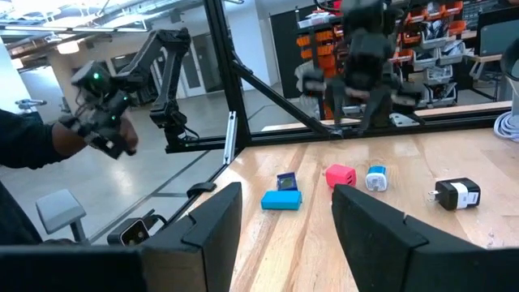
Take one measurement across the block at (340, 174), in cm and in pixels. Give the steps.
Actual size: about 4.8 cm
Edges: (326, 176), (355, 174)
Apparent size = sqrt((355 - 326)^2 + (176 - 174)^2) = 29 px
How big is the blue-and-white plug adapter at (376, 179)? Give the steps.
Actual size: about 4.1 cm
Edges: (376, 165), (376, 191)
Apparent size = 191 - 165 = 26 px
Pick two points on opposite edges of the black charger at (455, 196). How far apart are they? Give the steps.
Actual size: about 3.7 cm
Edges: (453, 179), (457, 208)
Apparent size = sqrt((457 - 453)^2 + (208 - 179)^2) = 29 px
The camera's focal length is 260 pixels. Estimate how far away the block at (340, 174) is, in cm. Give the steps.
Distance from the camera = focal length * actual size / apparent size = 260 * 4.8 / 29 = 43.0 cm
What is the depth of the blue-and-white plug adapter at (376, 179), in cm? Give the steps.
Distance from the camera = focal length * actual size / apparent size = 260 * 4.1 / 26 = 41.0 cm
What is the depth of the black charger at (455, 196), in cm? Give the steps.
Distance from the camera = focal length * actual size / apparent size = 260 * 3.7 / 29 = 33.2 cm
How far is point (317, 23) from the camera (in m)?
2.35
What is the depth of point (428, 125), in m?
0.58
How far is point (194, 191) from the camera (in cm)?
54.2
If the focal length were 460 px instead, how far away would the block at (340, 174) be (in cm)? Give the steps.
Distance from the camera = focal length * actual size / apparent size = 460 * 4.8 / 29 = 76.1 cm
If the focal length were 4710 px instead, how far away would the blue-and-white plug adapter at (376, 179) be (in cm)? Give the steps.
Distance from the camera = focal length * actual size / apparent size = 4710 * 4.1 / 26 = 742.7 cm
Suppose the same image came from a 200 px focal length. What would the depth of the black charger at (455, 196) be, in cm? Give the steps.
Distance from the camera = focal length * actual size / apparent size = 200 * 3.7 / 29 = 25.5 cm
